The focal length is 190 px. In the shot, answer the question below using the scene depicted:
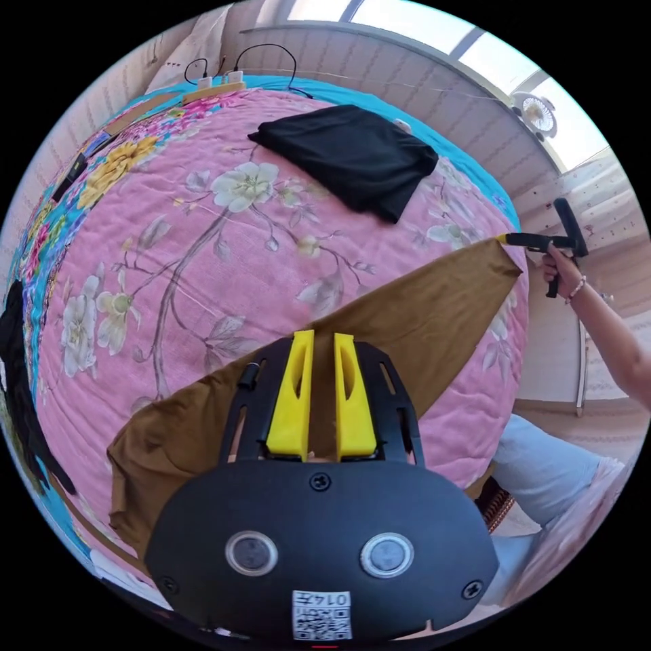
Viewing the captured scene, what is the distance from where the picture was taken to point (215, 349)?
0.473 ft

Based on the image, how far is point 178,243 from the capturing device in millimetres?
143

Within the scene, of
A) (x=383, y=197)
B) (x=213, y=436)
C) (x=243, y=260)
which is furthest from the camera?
(x=383, y=197)

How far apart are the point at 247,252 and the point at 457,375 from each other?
0.866ft

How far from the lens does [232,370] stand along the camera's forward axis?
5.72 inches

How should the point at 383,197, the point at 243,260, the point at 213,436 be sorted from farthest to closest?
the point at 383,197 > the point at 243,260 > the point at 213,436

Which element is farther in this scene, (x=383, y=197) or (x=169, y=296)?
(x=383, y=197)

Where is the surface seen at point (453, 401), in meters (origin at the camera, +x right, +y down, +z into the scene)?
(0.147, 0.081, 0.187)

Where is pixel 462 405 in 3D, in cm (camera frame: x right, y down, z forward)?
(16.6, 9.0, 19.0)

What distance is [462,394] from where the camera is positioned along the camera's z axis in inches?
7.53

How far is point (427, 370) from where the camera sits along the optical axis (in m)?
0.183

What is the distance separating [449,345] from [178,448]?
0.300 meters

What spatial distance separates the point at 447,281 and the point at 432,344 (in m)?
0.089

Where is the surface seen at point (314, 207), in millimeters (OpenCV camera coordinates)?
(-15, -139, 188)

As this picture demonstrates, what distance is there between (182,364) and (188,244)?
11.5 cm

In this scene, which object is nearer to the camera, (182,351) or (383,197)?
(182,351)

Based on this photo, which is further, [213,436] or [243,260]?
[243,260]

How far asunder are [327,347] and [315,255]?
9.0 cm

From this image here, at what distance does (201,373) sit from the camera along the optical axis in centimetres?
13.8

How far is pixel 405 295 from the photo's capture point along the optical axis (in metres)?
0.192

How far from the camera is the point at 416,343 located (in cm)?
18.5

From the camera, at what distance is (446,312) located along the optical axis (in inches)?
7.89

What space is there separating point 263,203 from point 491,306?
337 mm
